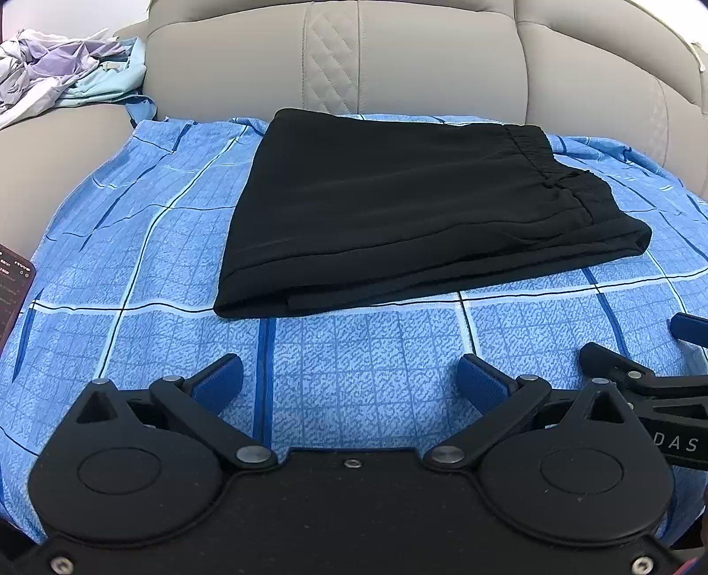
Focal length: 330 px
> Is a blue checked sheet in the frame?
Yes
> At which pixel can you see a beige sofa, and how far away, in m? If it isn't there, say n/a.
<266, 67>, 0.408 m
> What's farther from the viewpoint: the surface at <501, 434> or the surface at <339, 97>?
The surface at <339, 97>
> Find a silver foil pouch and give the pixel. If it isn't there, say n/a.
n/a
